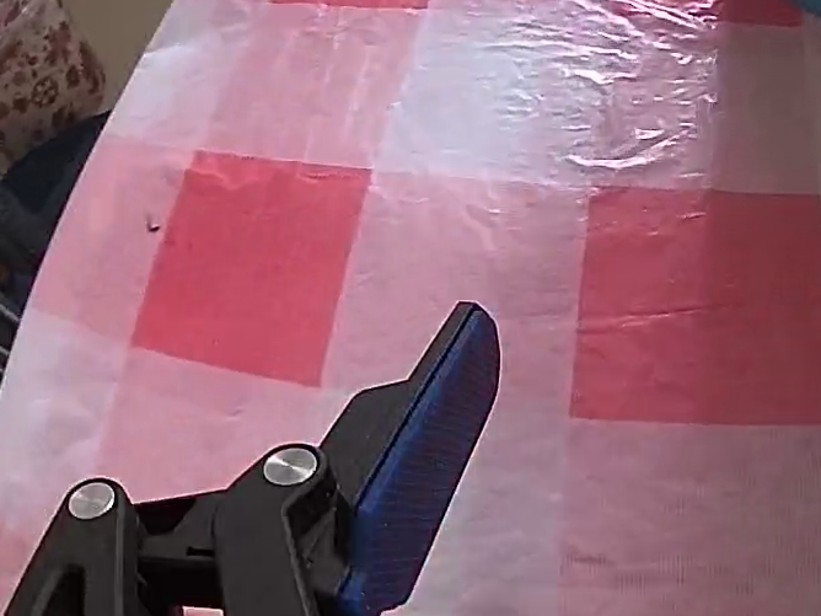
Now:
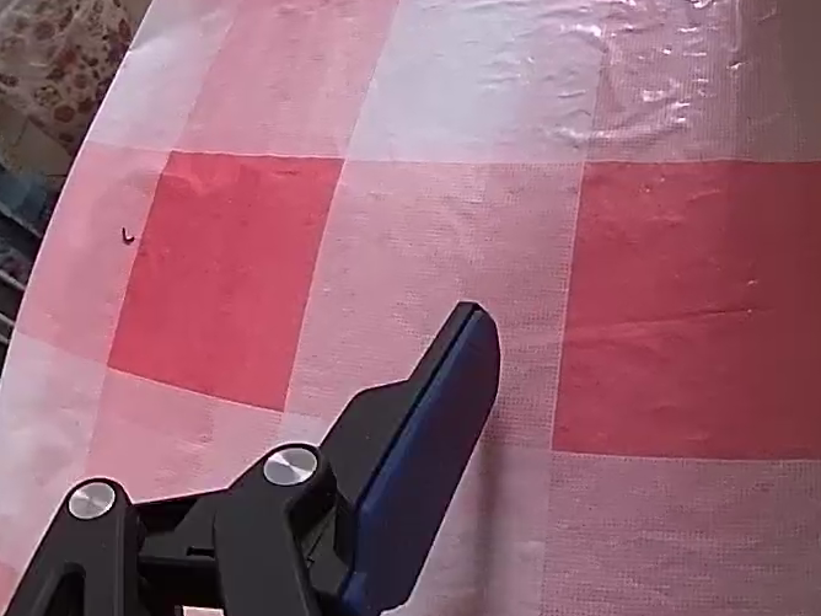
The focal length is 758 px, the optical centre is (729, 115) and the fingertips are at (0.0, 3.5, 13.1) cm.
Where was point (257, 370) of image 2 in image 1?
[292, 348]
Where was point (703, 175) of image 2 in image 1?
[690, 200]
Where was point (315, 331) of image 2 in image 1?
[353, 314]
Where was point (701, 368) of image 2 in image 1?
[691, 352]
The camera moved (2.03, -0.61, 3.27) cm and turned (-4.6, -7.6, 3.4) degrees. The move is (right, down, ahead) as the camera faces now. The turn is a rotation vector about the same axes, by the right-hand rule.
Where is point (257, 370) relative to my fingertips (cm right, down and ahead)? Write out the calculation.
Same point in image 1: (292, 348)
Lens distortion: too large to triangulate
Depth by eye ≈ 12.3 cm
Right of the camera ≈ -9.4 cm
Down from the camera ≈ 5.1 cm
Offset = (right, down, depth) - fingertips = (-9.4, 5.1, 12.3) - (0.0, 3.5, 13.1) = (-9.4, 1.6, -0.8) cm
Between the fingers? no
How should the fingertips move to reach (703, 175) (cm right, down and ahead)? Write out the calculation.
Same point in image 1: (690, 200)
Lens distortion: small
Without the rotation = (690, 200) rotated by (4.6, 7.6, -3.4) degrees = (794, 138)
Parallax in x = 794 - 703 = 91 px
Pixels from centre = 794 - 729 = 65 px
Depth = (focal length · move right - pixels from centre · move ahead) / parallax = (758 · 2.03 - 65 · 3.27) / 91 = (1538.74 - 212.55) / 91 = 1326.19 / 91 = 14.6 cm
Right of the camera = (x - centre x) · depth / focal length = (703 - 729) · 14.6 / 758 = -0.5 cm
Down from the camera = (y - centre y) · depth / focal length = (175 - 115) · 14.6 / 758 = 1.2 cm
Offset = (right, down, depth) - fingertips = (-0.5, 1.2, 14.6) - (0.0, 3.5, 13.1) = (-0.5, -2.3, 1.5) cm
Between the fingers? no
